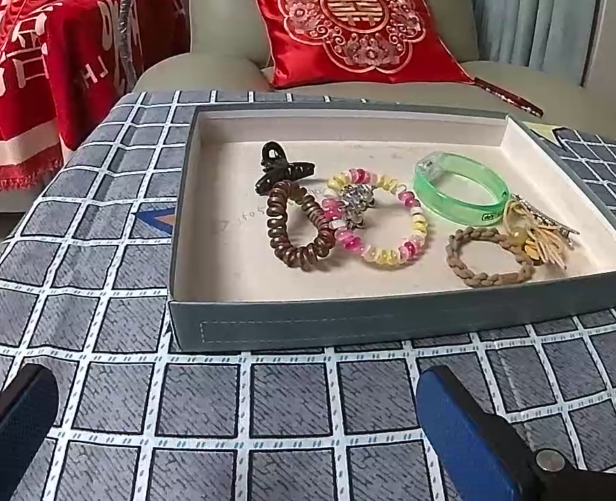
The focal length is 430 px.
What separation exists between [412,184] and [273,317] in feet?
0.585

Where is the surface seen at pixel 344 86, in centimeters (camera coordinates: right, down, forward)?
(7.4, -29.9, 75.4)

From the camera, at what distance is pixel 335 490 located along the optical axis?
15.0 cm

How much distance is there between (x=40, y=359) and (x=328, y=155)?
253 millimetres

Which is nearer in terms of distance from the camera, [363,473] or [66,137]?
[363,473]

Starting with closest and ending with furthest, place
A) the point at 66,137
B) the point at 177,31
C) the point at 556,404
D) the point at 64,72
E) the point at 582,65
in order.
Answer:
the point at 556,404, the point at 64,72, the point at 66,137, the point at 582,65, the point at 177,31

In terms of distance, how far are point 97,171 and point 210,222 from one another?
0.394 ft

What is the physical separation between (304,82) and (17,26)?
57.1 cm

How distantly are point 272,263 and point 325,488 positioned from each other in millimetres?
126

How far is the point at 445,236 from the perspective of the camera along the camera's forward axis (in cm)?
26.9

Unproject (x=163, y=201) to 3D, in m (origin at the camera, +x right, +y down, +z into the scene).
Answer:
(-0.097, -0.033, 0.281)

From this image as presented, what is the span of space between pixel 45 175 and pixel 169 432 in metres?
0.862

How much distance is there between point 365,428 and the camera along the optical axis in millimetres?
172

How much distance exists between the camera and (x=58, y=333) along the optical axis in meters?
0.193

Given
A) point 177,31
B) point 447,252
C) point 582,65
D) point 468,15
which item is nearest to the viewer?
point 447,252

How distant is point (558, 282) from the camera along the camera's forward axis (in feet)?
0.649

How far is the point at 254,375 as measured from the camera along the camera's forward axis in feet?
0.615

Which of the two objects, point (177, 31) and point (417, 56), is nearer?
point (417, 56)

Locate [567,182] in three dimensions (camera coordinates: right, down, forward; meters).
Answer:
(0.212, -0.052, 0.300)

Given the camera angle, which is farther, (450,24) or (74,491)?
(450,24)

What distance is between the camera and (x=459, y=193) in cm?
31.0

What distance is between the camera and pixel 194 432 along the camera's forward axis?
0.163 metres

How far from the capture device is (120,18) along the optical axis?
61.2cm
